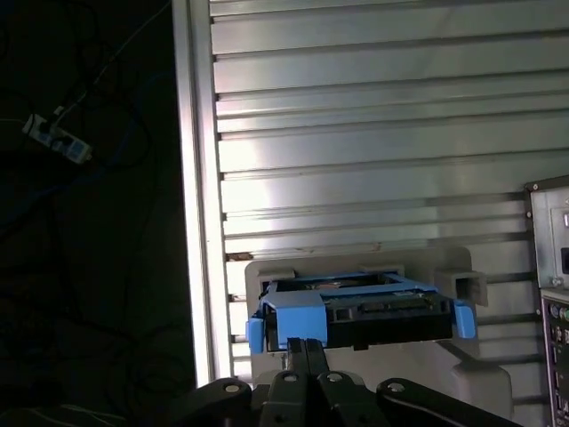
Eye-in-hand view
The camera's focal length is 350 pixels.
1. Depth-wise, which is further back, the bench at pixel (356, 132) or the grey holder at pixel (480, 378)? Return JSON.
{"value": "bench"}
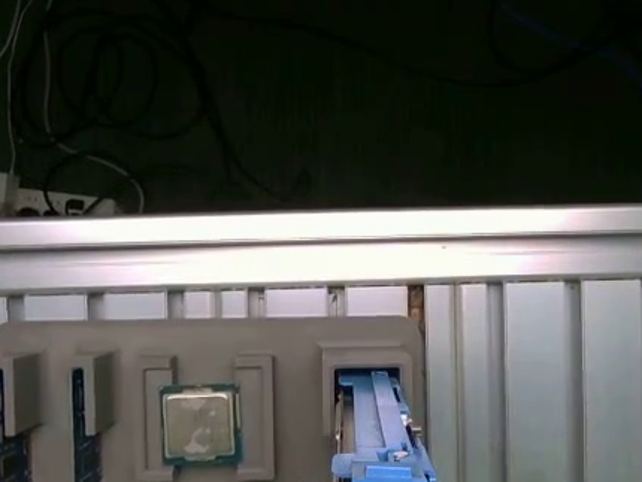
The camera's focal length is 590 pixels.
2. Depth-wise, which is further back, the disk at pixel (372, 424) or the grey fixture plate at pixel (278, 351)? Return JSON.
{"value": "grey fixture plate"}
